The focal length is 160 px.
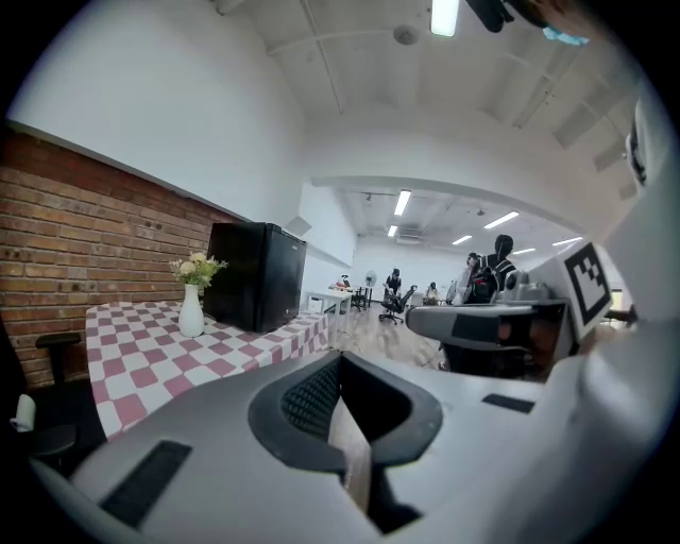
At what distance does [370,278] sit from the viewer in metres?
5.761

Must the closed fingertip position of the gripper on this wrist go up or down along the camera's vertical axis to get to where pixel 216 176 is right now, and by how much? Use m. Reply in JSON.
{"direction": "up", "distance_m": 0.695}

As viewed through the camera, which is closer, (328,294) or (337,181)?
(337,181)

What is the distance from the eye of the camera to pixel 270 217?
4.977 feet

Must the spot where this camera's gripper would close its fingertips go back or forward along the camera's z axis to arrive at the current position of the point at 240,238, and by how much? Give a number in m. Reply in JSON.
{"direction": "forward", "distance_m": 0.540}

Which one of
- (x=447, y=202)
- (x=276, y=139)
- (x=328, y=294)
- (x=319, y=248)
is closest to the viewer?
(x=276, y=139)

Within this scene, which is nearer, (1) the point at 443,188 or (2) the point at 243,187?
(2) the point at 243,187

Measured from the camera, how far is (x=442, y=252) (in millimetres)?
5382

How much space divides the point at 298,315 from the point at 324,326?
0.228 metres

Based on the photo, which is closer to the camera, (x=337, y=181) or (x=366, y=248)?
(x=337, y=181)

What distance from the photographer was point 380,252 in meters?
5.857

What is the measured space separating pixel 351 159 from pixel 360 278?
4.715 m

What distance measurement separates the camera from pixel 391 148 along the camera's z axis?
1534 millimetres

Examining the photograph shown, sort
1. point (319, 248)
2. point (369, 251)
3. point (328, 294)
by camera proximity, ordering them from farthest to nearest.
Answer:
1. point (369, 251)
2. point (319, 248)
3. point (328, 294)

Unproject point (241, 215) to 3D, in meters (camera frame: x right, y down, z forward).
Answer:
(-0.797, -0.450, 1.158)

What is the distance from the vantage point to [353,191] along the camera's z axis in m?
3.688

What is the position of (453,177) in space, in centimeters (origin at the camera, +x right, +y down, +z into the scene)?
(124.7, -101.0, 139.4)

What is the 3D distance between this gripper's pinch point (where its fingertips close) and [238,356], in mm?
540

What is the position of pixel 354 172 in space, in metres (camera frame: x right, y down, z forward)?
(0.171, -1.095, 1.633)

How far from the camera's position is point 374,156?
5.183 feet

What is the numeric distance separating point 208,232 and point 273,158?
96.4 centimetres

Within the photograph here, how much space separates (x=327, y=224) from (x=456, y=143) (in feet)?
8.013

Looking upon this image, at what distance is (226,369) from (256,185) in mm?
1422

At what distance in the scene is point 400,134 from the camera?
1.505 metres

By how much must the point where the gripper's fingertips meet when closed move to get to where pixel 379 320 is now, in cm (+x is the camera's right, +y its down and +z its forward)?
(109.1, 131.0, 403.8)

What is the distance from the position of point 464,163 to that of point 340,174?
1.466 metres

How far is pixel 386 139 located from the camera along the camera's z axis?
154.4 cm
